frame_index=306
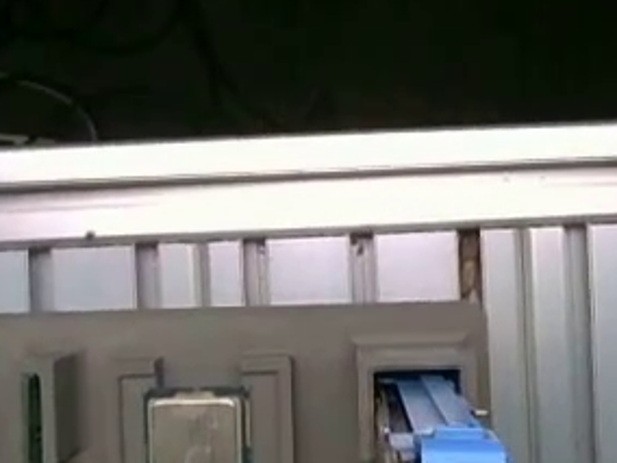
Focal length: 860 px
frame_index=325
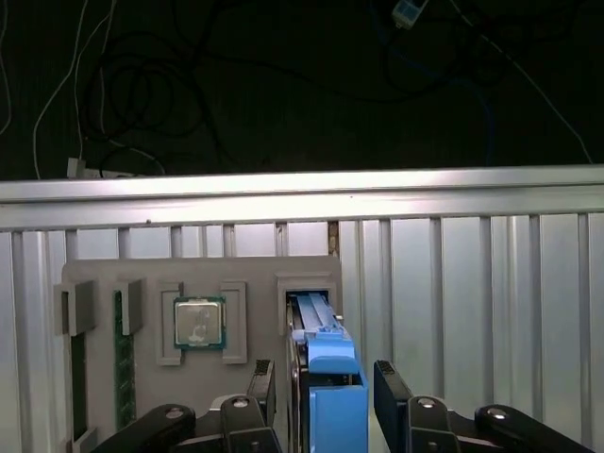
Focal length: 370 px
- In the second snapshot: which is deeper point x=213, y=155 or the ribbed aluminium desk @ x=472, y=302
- point x=213, y=155
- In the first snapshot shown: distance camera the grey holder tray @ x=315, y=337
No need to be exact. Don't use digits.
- three hundred seven millimetres
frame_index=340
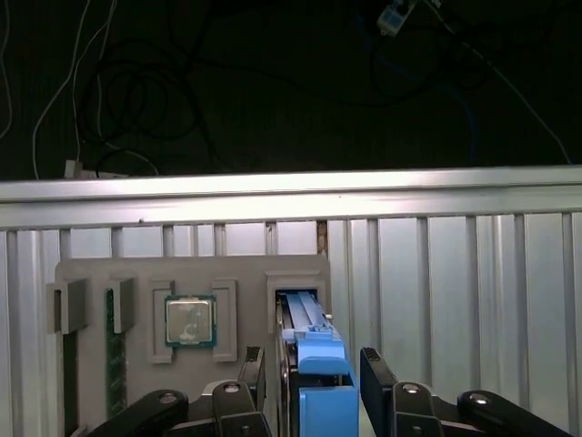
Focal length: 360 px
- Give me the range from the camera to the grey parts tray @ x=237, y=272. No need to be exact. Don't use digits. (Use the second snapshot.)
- two hundred seventy-three millimetres
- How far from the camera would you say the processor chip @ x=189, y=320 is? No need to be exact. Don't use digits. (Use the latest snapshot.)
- two hundred fifty-four millimetres
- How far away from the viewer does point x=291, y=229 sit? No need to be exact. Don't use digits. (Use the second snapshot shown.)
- two hundred eighty-two millimetres
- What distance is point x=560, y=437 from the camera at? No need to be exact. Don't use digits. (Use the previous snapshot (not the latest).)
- ninety-three millimetres
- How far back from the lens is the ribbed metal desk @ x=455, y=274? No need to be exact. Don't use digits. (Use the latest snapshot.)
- two hundred eighty-one millimetres
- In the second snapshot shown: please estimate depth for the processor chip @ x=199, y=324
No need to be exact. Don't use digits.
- two hundred sixty-one millimetres
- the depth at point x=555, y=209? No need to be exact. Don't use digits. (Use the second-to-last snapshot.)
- two hundred eighty-eight millimetres
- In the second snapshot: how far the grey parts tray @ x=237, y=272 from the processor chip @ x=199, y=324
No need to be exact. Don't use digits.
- forty-four millimetres
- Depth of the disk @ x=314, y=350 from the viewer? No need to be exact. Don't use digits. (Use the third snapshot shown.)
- one hundred twenty-seven millimetres
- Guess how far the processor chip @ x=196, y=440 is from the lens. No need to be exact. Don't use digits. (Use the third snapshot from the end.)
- two hundred ninety-eight millimetres
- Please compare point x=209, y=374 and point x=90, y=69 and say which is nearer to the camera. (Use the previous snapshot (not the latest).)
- point x=209, y=374
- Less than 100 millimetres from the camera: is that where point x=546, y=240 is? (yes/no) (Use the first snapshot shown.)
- no
